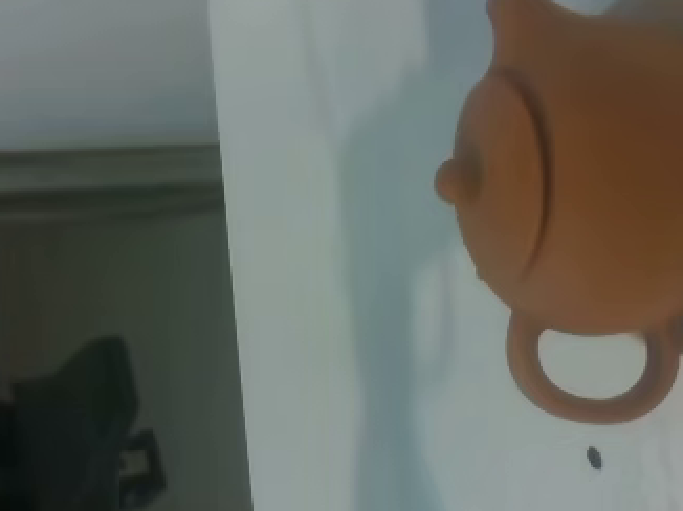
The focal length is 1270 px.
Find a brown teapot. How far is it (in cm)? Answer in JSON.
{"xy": [591, 179], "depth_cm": 32.2}
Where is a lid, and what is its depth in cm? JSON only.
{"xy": [493, 183], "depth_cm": 32.9}
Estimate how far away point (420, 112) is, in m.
0.544
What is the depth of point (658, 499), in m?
0.413
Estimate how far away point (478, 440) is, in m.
0.511
